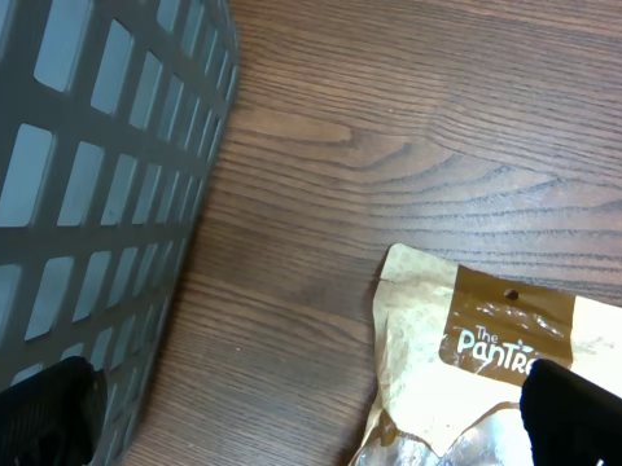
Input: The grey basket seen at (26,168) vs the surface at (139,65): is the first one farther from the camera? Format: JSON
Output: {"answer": false}
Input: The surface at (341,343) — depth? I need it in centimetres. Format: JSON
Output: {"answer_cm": 28.0}
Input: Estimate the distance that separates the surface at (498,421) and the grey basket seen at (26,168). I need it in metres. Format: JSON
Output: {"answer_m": 0.250}
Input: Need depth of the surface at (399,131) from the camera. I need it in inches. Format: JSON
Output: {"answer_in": 10.8}
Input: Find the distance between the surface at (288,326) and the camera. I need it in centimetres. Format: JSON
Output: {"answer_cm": 28.5}
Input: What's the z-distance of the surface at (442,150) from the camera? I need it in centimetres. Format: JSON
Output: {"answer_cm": 27.2}
